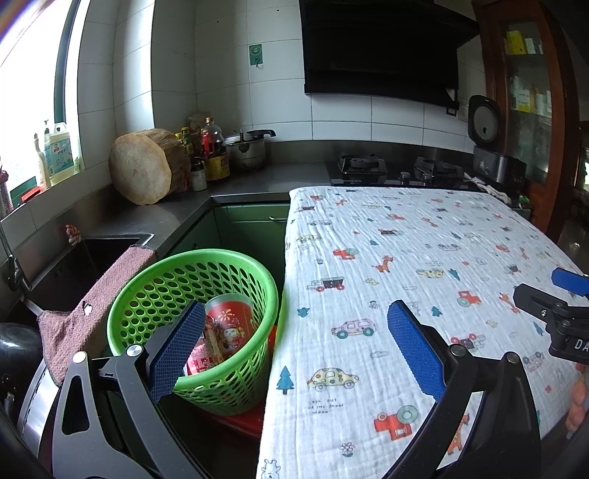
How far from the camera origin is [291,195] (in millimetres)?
716

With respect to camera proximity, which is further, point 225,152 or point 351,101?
point 351,101

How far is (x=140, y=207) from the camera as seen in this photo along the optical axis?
2.429 feet

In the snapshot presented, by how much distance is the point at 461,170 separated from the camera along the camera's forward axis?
0.866 m

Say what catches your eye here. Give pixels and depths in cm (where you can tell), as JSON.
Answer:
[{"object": "green perforated basket", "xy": [154, 294], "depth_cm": 35.2}, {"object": "pink towel", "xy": [96, 294]}, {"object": "table", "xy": [404, 239], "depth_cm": 41.9}, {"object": "sink", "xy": [73, 261]}, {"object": "wood block", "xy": [143, 173], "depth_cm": 68.7}]

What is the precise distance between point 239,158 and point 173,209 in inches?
17.31

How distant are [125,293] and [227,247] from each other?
22.94 inches

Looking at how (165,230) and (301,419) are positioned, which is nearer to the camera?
(301,419)

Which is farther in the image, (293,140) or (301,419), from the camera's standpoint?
(293,140)

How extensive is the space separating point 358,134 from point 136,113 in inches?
44.11

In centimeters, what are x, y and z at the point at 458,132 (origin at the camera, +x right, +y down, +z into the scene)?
(99.6, -65.1, 102.7)

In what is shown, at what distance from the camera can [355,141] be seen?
1.131 meters

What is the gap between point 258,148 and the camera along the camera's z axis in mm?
1020

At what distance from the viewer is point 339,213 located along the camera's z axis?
1.787 feet

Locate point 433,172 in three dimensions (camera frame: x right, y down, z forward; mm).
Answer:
(630, -302, 876)

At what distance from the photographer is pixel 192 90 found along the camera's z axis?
96.8cm

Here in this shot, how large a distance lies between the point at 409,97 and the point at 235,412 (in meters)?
1.425

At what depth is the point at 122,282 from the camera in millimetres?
348
